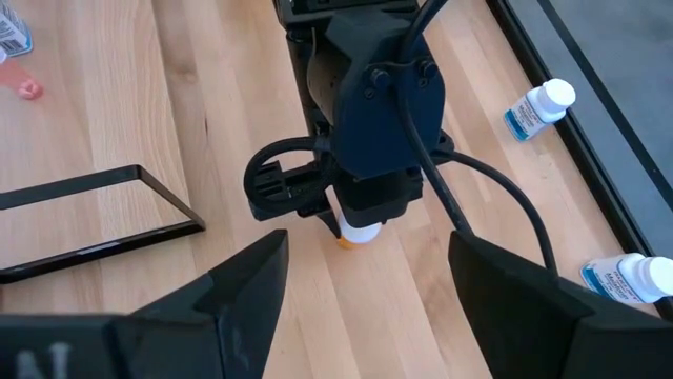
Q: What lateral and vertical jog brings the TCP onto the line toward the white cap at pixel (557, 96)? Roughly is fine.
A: Right 10 in, then up 0 in.
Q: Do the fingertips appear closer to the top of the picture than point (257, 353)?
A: Yes.
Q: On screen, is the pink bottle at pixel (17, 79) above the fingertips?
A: Yes.
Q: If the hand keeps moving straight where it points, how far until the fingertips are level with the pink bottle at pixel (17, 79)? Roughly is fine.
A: 11 in.
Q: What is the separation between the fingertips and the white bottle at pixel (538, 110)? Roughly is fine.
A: 17 in.
